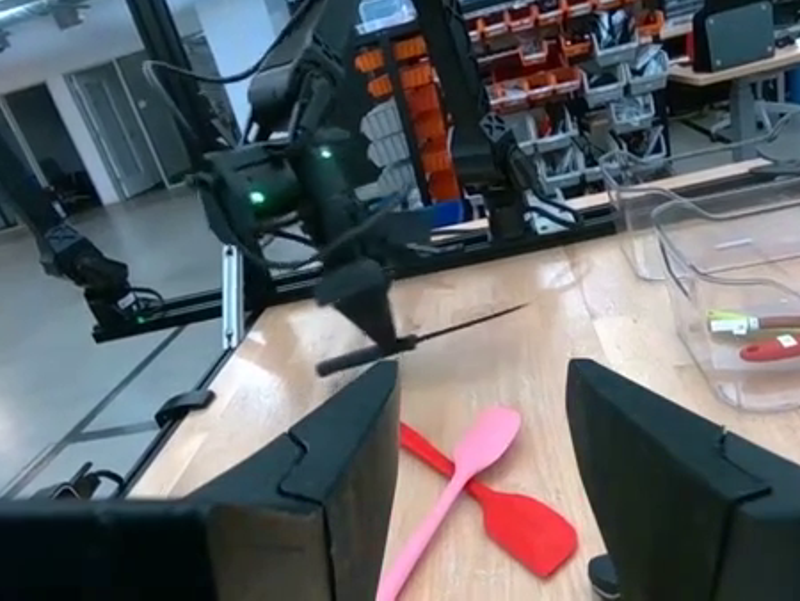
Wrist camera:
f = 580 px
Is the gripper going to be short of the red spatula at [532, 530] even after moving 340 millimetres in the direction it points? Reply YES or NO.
NO

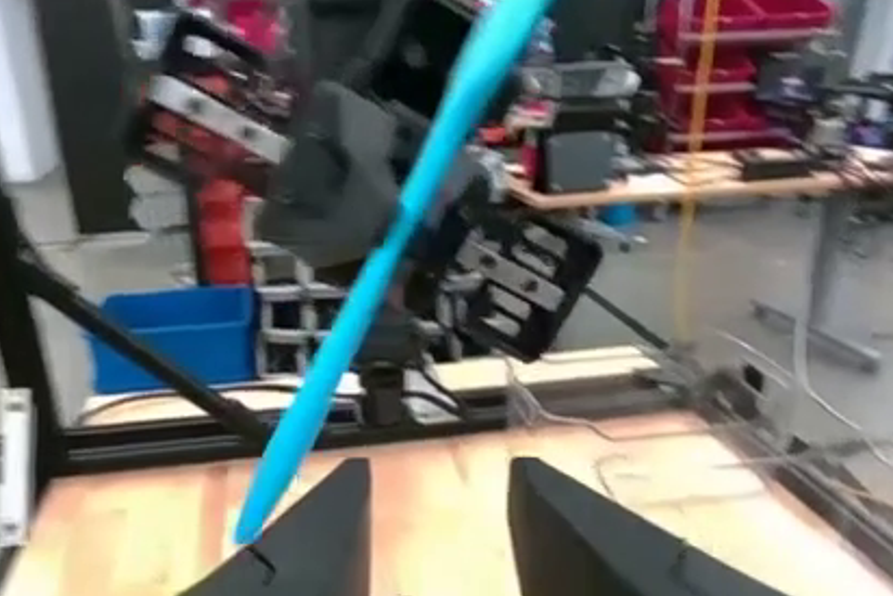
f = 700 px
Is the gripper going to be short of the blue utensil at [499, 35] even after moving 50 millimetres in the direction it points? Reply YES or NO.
YES

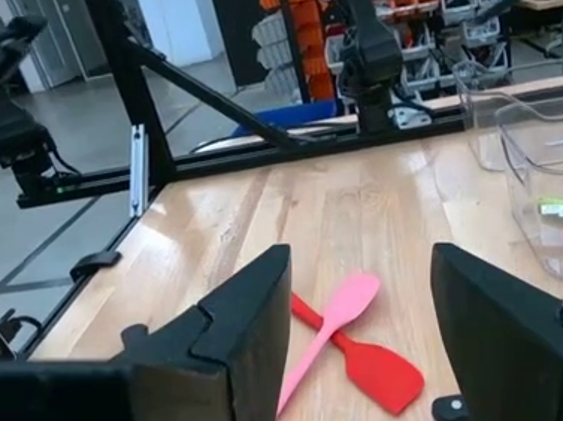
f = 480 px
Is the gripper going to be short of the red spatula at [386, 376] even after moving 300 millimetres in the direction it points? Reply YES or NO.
NO

